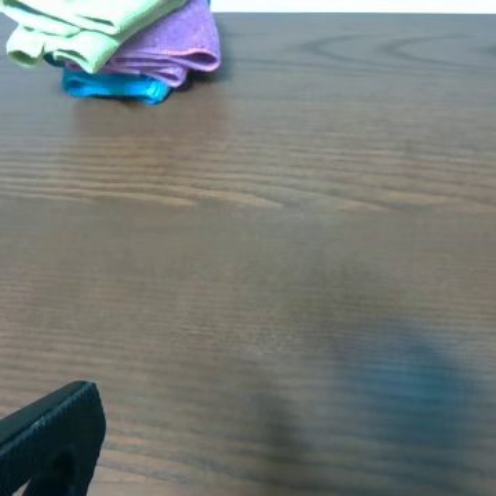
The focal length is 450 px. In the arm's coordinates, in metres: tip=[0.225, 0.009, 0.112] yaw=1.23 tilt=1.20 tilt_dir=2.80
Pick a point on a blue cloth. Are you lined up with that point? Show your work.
Blue cloth: at (84, 84)
Going straight down, the gripper lands: below the picture
Offset right in the picture ≈ -0.204 m
Offset up in the picture ≈ 0.351 m
Picture right, in the arm's axes = (cos(yaw), sin(yaw)) = (cos(1.23), sin(1.23)) = (0.334, 0.942)
Picture up, in the arm's axes = (-sin(yaw), cos(yaw)) = (-0.942, 0.334)
Move = offset right × picture right + offset up × picture up = -0.204 × (0.334, 0.942) + 0.351 × (-0.942, 0.334) = (-0.399, -0.075) m
Target = tip + move = (0.225, 0.009) + (-0.399, -0.075) = (-0.174, -0.066) m
Distance to move = √((-0.399)² + (-0.075)²) = 0.406 m
Lined up (within 0.02 m)? 0.406 ≥ 0.02, so no
